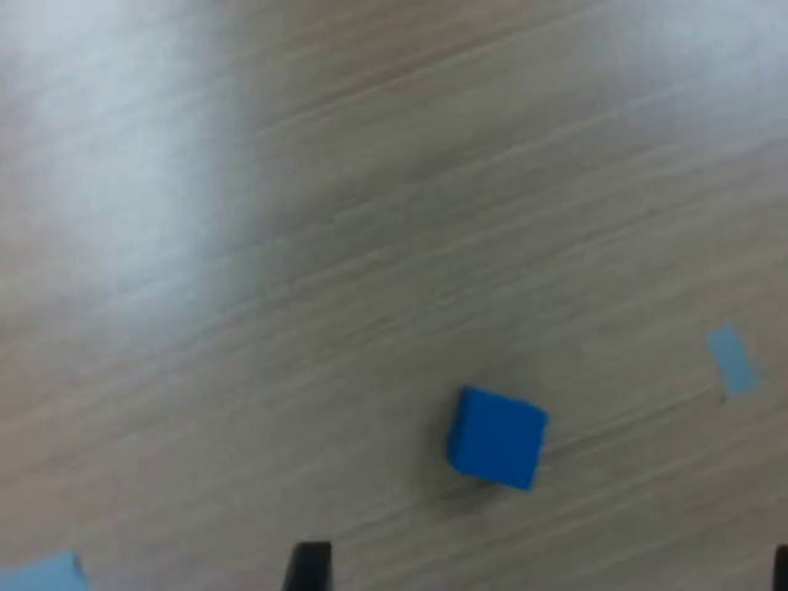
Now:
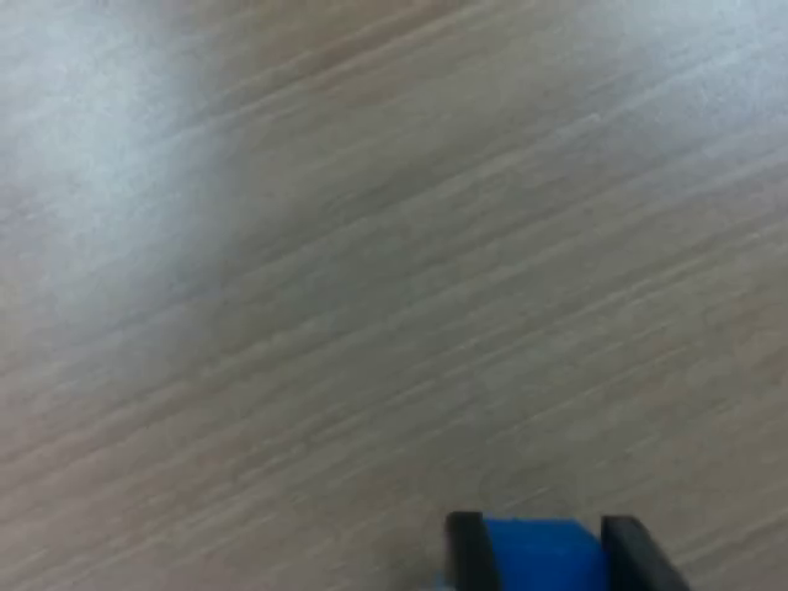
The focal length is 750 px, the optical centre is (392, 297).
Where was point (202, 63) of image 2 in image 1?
[309, 67]
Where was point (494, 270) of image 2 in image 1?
[502, 224]
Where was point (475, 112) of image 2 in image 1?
[496, 113]
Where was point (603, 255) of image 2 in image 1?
[577, 218]
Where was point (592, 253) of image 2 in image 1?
[570, 216]
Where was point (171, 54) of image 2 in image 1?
[288, 59]
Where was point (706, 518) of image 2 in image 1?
[631, 398]
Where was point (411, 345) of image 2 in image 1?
[442, 272]
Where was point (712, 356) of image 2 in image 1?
[644, 291]
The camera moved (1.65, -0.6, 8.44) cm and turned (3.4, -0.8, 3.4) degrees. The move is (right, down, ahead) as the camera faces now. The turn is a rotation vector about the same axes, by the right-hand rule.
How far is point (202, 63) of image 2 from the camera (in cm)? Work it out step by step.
Same point in image 1: (309, 67)
Lens distortion: small
With the camera's turn undone = (309, 67) rotated by (-3.4, 0.8, -3.4) degrees = (309, 120)
Disparity in x = 309 - 202 = 107 px
Pixels from centre = 309 - 392 = -83 px
Depth = (focal length * move right - pixels from centre * move ahead) / disparity = (750 * 1.65 - (-83) * 8.44) / 107 = (1237.5 - (-700.52)) / 107 = 1938.02 / 107 = 18.1 cm
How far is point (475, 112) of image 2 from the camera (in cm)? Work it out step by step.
Same point in image 1: (496, 113)
Lens distortion: small
With the camera's turn undone = (496, 113) rotated by (-3.4, 0.8, -3.4) degrees = (496, 153)
Disparity in y = 153 - 112 = 41 px
Pixels from centre = 153 - 297 = -144 px
Depth = (focal length * move down - pixels from centre * move ahead) / disparity = (750 * (-0.6) - (-144) * 8.44) / 41 = (-450 - (-1215.36)) / 41 = 765.36 / 41 = 18.7 cm
